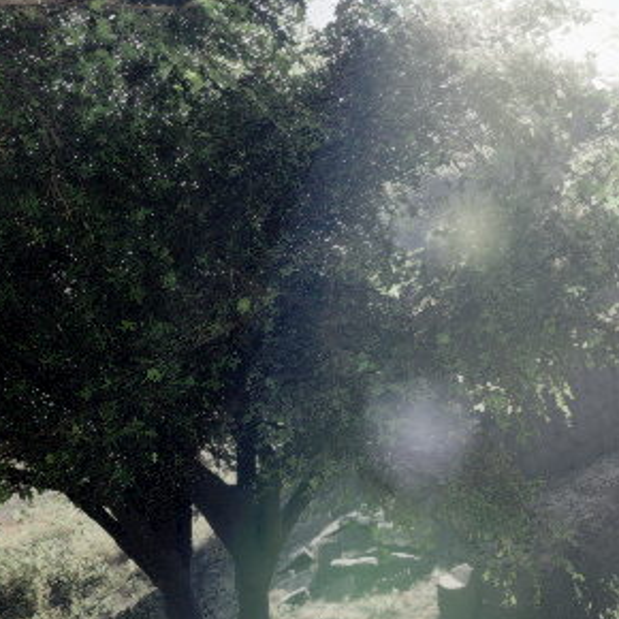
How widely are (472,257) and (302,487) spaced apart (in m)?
3.06

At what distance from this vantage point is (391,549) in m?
10.8

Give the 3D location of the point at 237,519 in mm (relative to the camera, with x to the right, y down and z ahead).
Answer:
(-516, 1738, 5859)

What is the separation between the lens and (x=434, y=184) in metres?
25.5

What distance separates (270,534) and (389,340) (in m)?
2.54

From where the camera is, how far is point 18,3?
2.99 metres

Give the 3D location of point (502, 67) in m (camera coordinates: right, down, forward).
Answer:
(1.15, -1.42, 3.87)

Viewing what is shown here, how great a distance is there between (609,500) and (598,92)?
27.2ft

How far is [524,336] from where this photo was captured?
379 centimetres

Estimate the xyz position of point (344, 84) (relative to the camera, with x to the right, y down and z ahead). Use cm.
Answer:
(23, -124, 380)

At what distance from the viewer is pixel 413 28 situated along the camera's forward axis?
378cm

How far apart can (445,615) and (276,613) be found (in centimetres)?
257

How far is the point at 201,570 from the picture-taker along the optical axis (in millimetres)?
12049

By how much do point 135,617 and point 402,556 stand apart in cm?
413

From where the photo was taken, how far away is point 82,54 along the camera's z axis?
3.07 meters

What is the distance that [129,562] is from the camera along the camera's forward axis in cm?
1304

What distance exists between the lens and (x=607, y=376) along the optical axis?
13.1 m
